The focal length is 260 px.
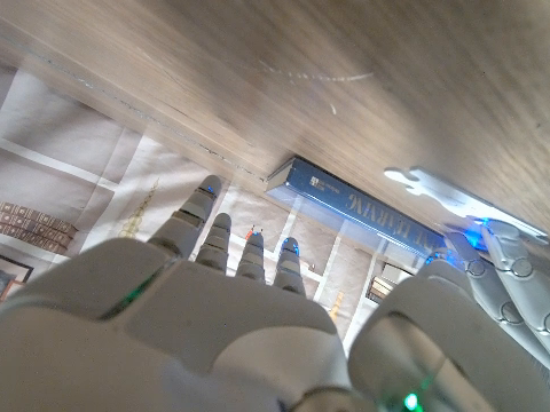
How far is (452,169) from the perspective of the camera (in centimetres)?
11.5

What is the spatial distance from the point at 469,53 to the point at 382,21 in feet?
0.074

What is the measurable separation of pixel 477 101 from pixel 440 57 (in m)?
0.019

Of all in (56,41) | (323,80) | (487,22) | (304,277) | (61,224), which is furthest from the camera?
(304,277)

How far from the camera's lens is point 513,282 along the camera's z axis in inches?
5.38

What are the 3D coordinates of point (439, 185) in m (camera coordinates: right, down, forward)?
(0.088, -0.010, 0.134)

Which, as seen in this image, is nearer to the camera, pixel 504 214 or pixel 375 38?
pixel 375 38

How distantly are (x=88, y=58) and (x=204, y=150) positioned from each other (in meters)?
0.178

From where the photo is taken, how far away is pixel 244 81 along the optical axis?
131 mm

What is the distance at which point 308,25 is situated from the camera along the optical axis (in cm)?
7.9

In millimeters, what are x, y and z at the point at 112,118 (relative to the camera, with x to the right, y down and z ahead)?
(-327, -163, 540)

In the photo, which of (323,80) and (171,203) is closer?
(323,80)

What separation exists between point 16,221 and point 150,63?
1.856ft

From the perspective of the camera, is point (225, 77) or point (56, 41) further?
point (56, 41)

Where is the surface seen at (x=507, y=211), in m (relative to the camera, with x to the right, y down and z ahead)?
(0.119, 0.003, 0.126)

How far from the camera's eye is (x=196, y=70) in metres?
0.146

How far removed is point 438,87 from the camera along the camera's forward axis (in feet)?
0.250

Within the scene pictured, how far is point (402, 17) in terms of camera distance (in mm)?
63

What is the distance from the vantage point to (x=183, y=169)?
1.994 feet

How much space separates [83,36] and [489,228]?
279mm

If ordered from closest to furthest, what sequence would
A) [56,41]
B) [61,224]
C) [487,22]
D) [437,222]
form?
[487,22] < [437,222] < [56,41] < [61,224]

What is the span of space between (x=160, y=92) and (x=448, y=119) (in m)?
0.207

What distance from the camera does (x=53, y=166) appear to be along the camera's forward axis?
0.535m
